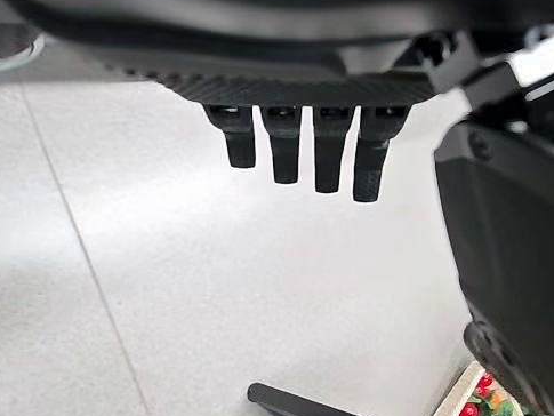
Q1. I'm wondering how far pixel (403, 118) is from pixel (67, 191). (Unit: inches)
A1. 22.0 inches

Q2. How far is pixel (403, 118) from where the picture was taken, in inches?
A2. 4.3 inches

Q3. Along the viewing direction, how far away is pixel (409, 327), in inches?
A3. 38.5 inches

Q4. Tell me: pixel (112, 378) or pixel (258, 30), which is nearer the camera?
A4. pixel (258, 30)

Q5. Estimate depth: pixel (67, 191). (Unit: inches)
A5. 21.4 inches

Q6. So how far away from us is pixel (112, 79) in this picture, in inches?
A6. 24.0 inches

Q7. Estimate the camera's range to pixel (126, 149). (Unit: inches)
A7. 23.8 inches

